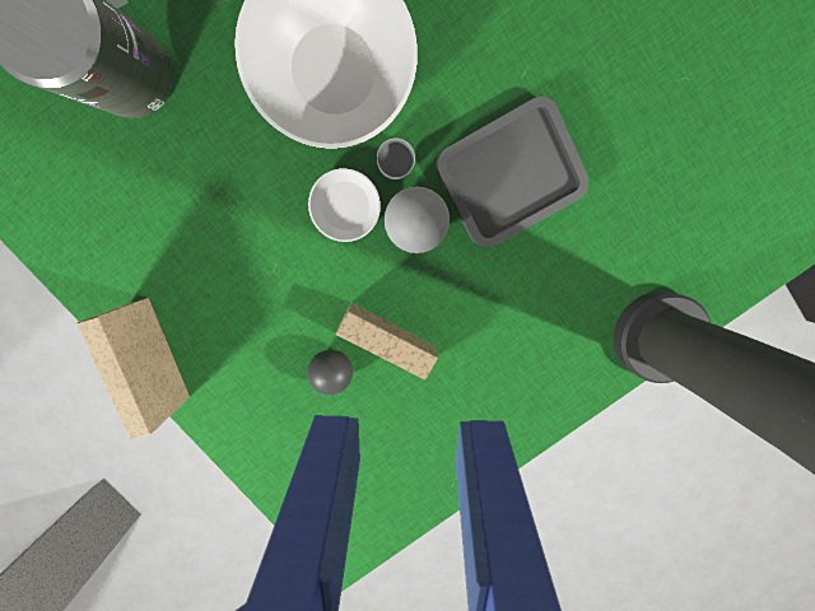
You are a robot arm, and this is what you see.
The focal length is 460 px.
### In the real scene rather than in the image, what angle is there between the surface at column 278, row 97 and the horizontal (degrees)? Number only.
45

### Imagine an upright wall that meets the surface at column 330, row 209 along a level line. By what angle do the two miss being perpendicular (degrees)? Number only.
0

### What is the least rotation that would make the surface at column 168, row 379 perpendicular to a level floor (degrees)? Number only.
0

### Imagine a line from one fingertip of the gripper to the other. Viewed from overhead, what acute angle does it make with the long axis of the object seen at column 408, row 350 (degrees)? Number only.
27

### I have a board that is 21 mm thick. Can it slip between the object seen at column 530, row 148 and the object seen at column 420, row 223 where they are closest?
No.

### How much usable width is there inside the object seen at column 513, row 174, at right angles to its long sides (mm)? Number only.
81

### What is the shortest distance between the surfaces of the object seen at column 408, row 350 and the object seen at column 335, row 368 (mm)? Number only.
19

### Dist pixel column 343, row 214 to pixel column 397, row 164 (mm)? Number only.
67

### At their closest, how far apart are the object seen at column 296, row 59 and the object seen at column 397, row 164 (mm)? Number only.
11

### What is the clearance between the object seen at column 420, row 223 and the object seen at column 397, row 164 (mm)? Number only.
11

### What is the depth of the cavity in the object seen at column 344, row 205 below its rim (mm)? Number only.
11

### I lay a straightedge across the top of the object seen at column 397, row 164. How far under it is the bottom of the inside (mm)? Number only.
18

